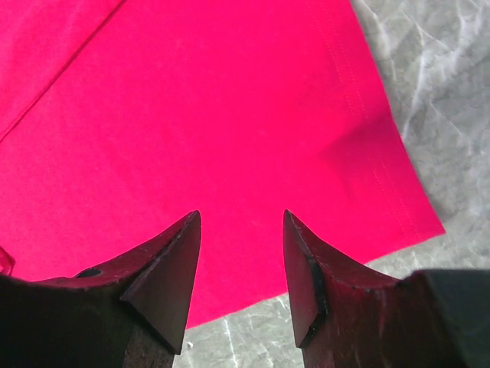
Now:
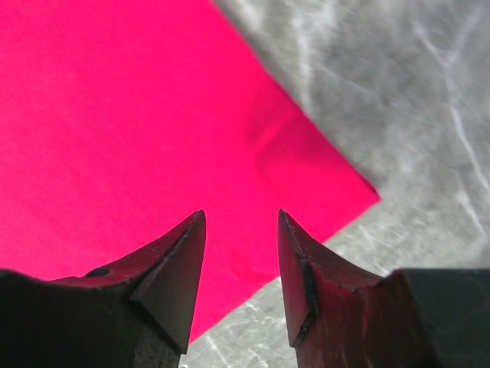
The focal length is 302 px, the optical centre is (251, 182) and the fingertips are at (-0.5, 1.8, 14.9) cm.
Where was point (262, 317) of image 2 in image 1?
[288, 315]
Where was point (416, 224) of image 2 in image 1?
[465, 265]
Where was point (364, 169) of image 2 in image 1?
[435, 201]
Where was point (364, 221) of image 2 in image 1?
[418, 249]
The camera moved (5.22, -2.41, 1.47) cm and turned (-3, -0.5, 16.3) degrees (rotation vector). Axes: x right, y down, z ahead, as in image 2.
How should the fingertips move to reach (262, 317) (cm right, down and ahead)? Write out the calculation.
Same point in image 1: (288, 315)
Lens distortion: small
Corrected for the turn = (288, 315) rotated by (3, 0.5, -16.3) degrees = (323, 281)
Shift in x = 323 - 262 = 61 px
Pixels from centre = 323 - 251 = 72 px
Depth = (focal length · move right - pixels from centre · move ahead) / shift = (302 · 5.22 - 72 · 1.47) / 61 = (1576.44 - 105.84) / 61 = 1470.6 / 61 = 24.1 cm
Right of the camera = (x - centre x) · depth / focal length = (262 - 251) · 24.1 / 302 = 0.9 cm
Down from the camera = (y - centre y) · depth / focal length = (317 - 182) · 24.1 / 302 = 10.8 cm
Offset = (right, down, depth) - fingertips = (0.9, 10.8, 24.1) - (-0.5, 1.8, 14.9) = (1.4, 9.0, 9.2) cm
Between the fingers? no
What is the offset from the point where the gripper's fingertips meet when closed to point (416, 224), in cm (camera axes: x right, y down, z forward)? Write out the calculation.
Same point in image 1: (465, 265)
Lens distortion: small
Corrected for the turn = (465, 265) rotated by (3, 0.5, -16.3) degrees = (480, 186)
Shift in x = 480 - 416 = 64 px
Pixels from centre = 480 - 251 = 229 px
Depth = (focal length · move right - pixels from centre · move ahead) / shift = (302 · 5.22 - 229 · 1.47) / 64 = (1576.44 - 336.63) / 64 = 1239.81 / 64 = 19.4 cm
Right of the camera = (x - centre x) · depth / focal length = (416 - 251) · 19.4 / 302 = 10.6 cm
Down from the camera = (y - centre y) · depth / focal length = (224 - 182) · 19.4 / 302 = 2.7 cm
Offset = (right, down, depth) - fingertips = (10.6, 2.7, 19.4) - (-0.5, 1.8, 14.9) = (11.1, 0.9, 4.5) cm
Between the fingers? no
